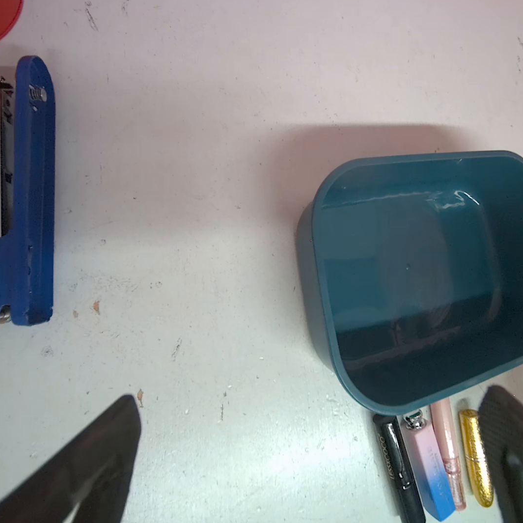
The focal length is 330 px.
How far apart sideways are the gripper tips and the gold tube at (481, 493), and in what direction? right: 0.163 m
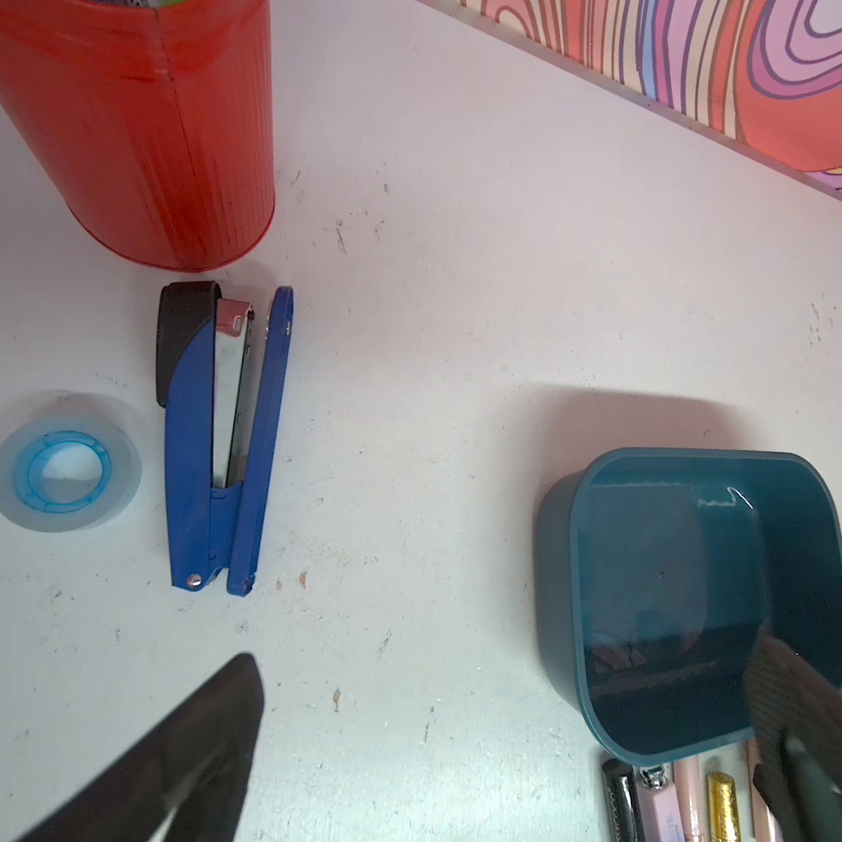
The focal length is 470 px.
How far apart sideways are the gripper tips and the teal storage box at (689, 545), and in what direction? right: 0.162 m
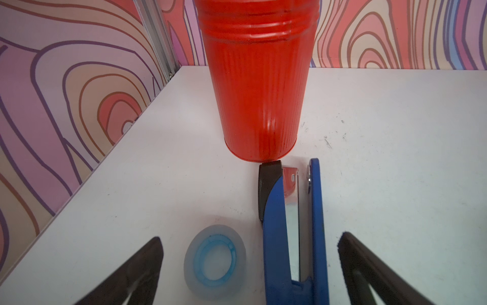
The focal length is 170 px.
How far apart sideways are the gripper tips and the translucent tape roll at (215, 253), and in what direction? left: 0.025 m
